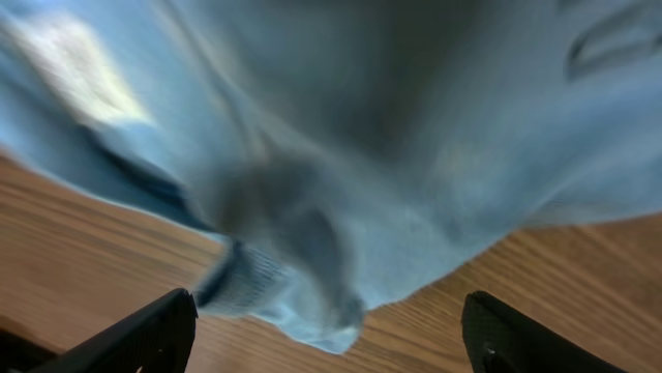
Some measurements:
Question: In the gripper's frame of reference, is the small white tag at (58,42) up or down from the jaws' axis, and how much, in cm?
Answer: up: 6.8

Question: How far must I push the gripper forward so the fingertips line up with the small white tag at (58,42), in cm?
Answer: 6.1

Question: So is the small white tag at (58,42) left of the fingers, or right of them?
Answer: left

